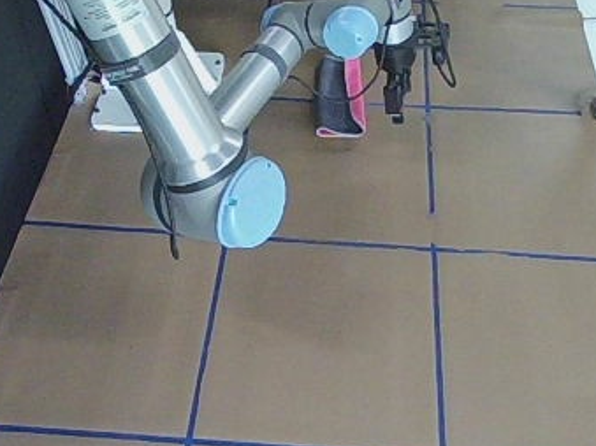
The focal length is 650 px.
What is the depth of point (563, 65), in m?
1.558
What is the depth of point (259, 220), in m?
0.816
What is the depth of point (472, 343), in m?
1.122
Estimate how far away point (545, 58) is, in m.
1.569
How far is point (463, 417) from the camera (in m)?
1.048
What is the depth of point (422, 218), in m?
1.285
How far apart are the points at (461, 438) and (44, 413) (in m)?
0.670
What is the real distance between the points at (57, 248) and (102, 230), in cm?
9.0
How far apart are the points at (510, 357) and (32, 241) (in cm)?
91.0
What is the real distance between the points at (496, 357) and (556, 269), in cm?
23.3
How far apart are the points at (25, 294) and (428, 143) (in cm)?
86.2
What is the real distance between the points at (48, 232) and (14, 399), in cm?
34.6
